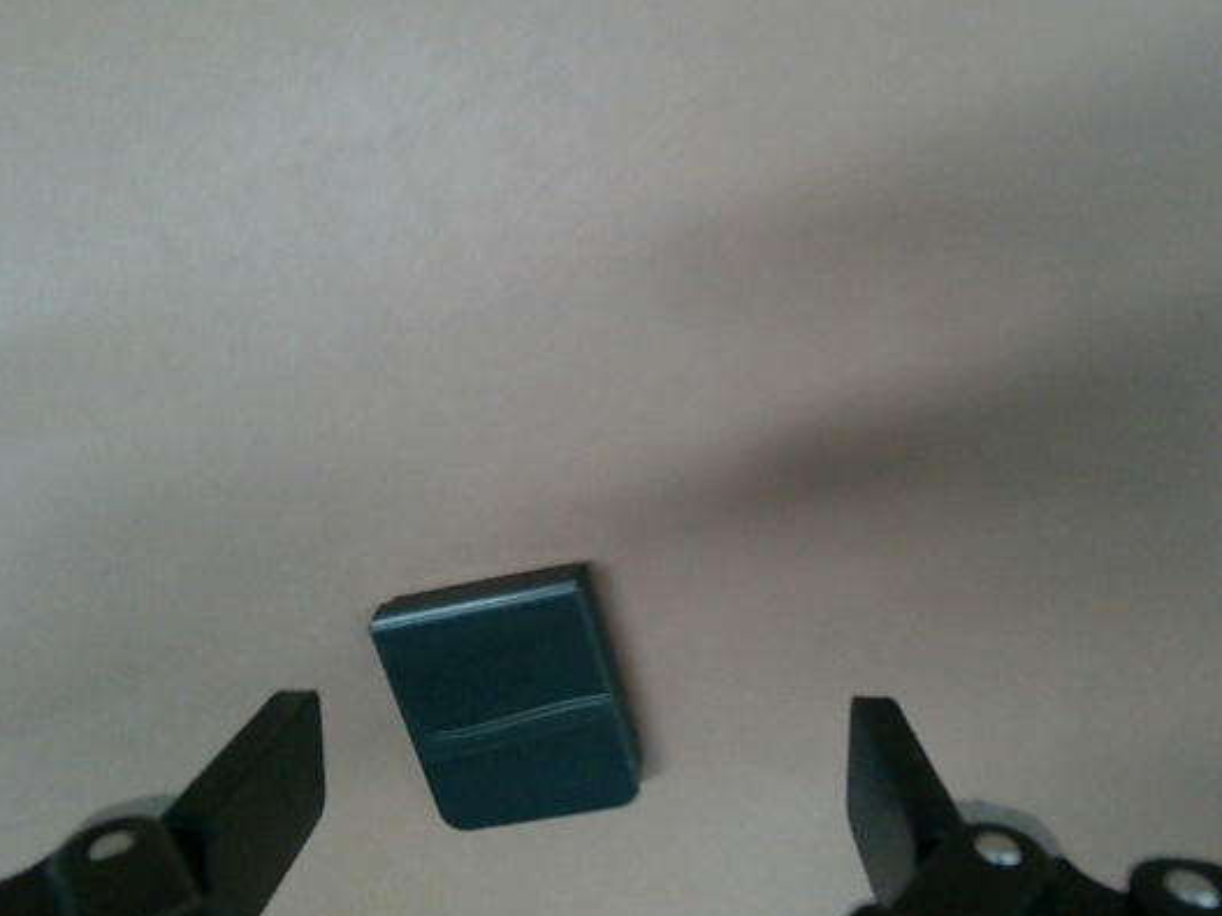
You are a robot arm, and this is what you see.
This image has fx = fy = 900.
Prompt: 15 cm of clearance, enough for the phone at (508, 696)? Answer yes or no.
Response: yes

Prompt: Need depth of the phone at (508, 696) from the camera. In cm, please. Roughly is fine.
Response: 29 cm, roughly.

